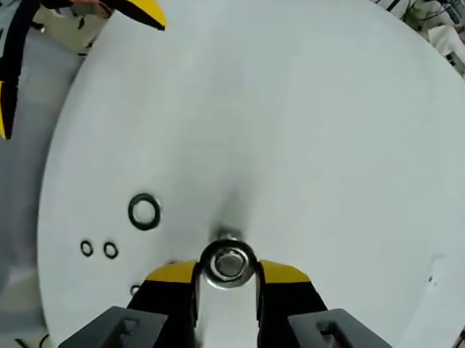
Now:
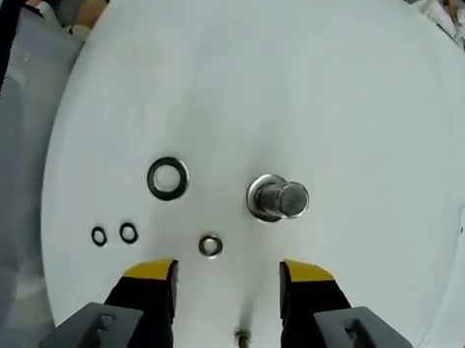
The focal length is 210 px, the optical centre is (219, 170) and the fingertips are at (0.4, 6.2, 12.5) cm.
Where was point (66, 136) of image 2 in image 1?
[63, 152]
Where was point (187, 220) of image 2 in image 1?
[158, 248]
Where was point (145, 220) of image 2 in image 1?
[124, 242]
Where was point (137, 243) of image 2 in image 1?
[117, 260]
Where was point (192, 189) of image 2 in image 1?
[164, 224]
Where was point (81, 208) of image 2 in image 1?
[73, 222]
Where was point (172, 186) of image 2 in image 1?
[148, 219]
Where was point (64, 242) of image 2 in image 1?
[57, 246]
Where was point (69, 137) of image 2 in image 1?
[65, 154]
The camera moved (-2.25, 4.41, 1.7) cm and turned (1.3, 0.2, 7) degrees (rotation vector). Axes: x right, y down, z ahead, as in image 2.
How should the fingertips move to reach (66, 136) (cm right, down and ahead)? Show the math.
Match in image 1: (63, 152)
Lens distortion: too large to triangulate
Depth ~ 17.5 cm
Right of the camera ~ -16.0 cm
Down from the camera ~ -3.6 cm
From the fingertips = (right, down, depth) - fingertips = (-16.0, -3.6, 17.5) - (0.4, 6.2, 12.5) = (-16.4, -9.8, 5.0) cm
Between the fingers? no
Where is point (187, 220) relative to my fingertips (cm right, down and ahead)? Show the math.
Match in image 1: (158, 248)
Lens distortion: too large to triangulate
Depth ~ 16.1 cm
Right of the camera = (x - centre x) * depth / focal length = (187 - 219) * 16.1 / 210 = -2.5 cm
Down from the camera = (y - centre y) * depth / focal length = (220 - 170) * 16.1 / 210 = 3.8 cm
From the fingertips = (right, down, depth) - fingertips = (-2.5, 3.8, 16.1) - (0.4, 6.2, 12.5) = (-2.9, -2.4, 3.6) cm
Between the fingers? no
